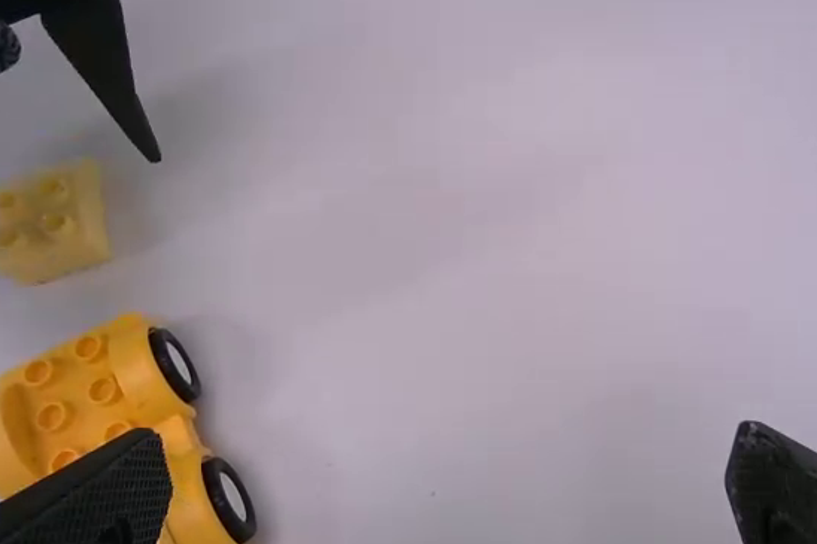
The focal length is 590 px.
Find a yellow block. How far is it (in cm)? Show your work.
Pixel: (46, 213)
Opposite edges: (37, 174), (58, 276)
Size in the image = √((58 - 37)² + (276 - 174)²) = 104 px
Real size ≈ 4.0 cm
Depth = focal length × real size / size in the image = 590 × 4.0 / 104 = 22.7 cm
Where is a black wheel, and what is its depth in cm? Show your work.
Pixel: (228, 497)
Opposite edges: (210, 459), (249, 538)
Size in the image = √((249 - 210)² + (538 - 459)²) = 88 px
Real size ≈ 2.6 cm
Depth = focal length × real size / size in the image = 590 × 2.6 / 88 = 17.4 cm
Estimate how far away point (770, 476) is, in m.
0.082
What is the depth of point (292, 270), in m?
0.223
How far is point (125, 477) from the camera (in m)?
0.084
